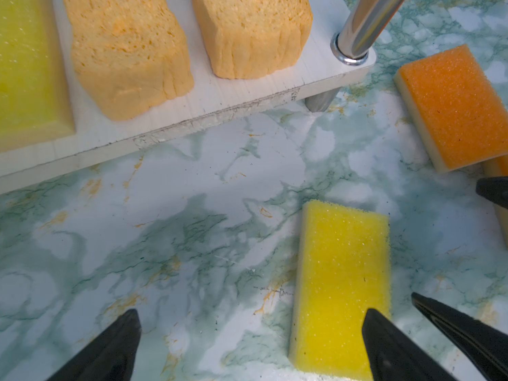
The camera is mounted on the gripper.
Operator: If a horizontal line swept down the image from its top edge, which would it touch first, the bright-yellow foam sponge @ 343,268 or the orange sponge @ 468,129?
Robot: the orange sponge
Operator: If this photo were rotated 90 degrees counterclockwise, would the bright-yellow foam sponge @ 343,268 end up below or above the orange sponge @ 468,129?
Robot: below
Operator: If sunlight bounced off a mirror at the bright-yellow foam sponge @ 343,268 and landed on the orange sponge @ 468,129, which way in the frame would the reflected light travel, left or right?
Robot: right
